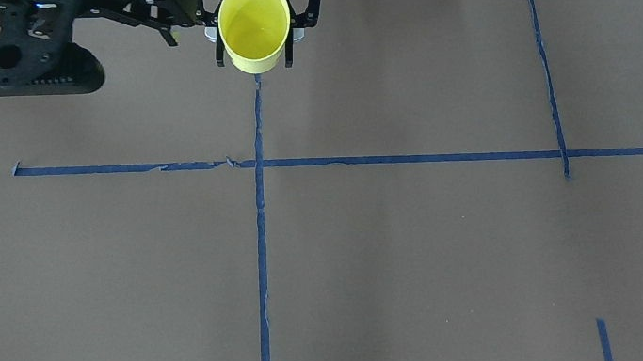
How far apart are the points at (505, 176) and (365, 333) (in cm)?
26.9
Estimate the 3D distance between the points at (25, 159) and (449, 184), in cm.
54.0
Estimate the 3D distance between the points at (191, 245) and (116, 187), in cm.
12.2
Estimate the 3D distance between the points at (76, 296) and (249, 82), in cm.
33.9
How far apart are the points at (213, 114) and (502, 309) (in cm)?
43.2
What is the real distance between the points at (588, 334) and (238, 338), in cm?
40.9
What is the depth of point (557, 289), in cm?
78.5
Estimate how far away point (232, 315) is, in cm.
75.9
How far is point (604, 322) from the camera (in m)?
0.770
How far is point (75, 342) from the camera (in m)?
0.741
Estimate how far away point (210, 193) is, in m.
0.816
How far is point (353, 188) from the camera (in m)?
0.825
